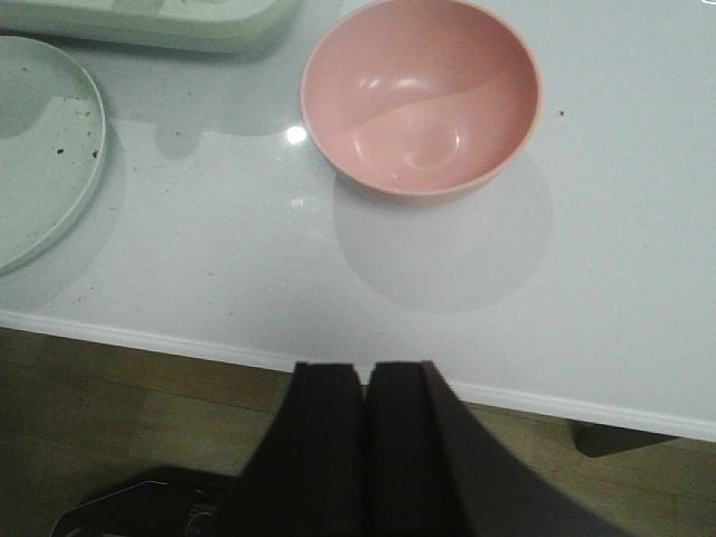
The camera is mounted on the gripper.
Prompt: Based on this photo, what's the distance between the surface at (584,460) and the surface at (536,453) in cm? Leave out the unit.
Response: 8.4

Prompt: Based on this photo, what's the distance between the surface at (60,327) and the surface at (682,324) in cm? Leave out the unit.
Response: 36.6

Prompt: Based on this photo, what's the distance between the surface at (34,236) and the surface at (443,512) in cm? Leave out the unit.
Response: 35.5

Prompt: Estimate how far from the lens the surface at (715,281) is. Use cm. Leave out the unit.
Response: 32.4

Prompt: Quick one: the surface at (443,512) or the surface at (536,453), which is farther out from the camera?
Response: surface at (536,453)

